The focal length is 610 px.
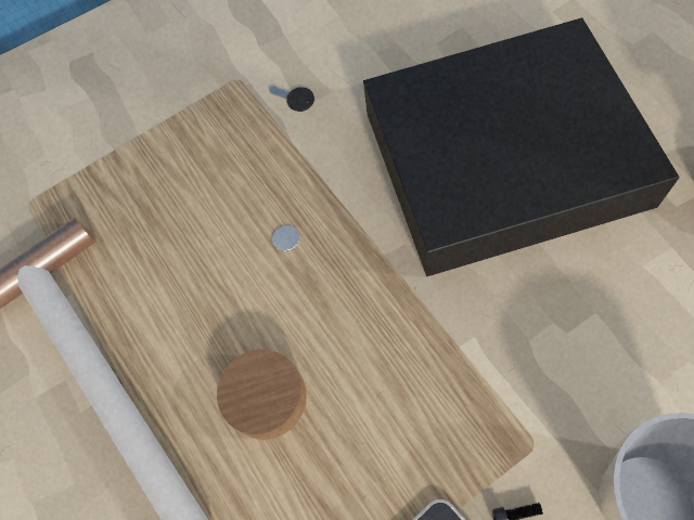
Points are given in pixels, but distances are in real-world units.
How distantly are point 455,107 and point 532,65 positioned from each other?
0.247 feet

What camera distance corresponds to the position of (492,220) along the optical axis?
17.56 inches

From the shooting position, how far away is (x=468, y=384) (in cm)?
44.6

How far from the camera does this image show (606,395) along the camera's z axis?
43.3 centimetres

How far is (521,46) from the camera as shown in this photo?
0.509 m

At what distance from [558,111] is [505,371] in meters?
0.207

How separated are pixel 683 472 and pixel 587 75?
303 millimetres

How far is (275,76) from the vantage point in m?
0.583

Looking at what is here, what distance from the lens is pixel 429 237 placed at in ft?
1.461

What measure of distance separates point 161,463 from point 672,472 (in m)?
0.344

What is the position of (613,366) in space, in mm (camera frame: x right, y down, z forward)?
(192, 77, 441)

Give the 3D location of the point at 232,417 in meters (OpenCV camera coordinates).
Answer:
(-0.079, 0.109, 0.428)

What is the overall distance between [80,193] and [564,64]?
1.405ft

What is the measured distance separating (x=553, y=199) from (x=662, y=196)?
0.094 meters

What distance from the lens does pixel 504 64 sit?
1.649ft

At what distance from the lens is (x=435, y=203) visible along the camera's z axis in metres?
0.457

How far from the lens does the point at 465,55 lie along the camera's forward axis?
51.0 cm

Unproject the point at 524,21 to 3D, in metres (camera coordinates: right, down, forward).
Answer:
(0.168, -0.227, 0.580)
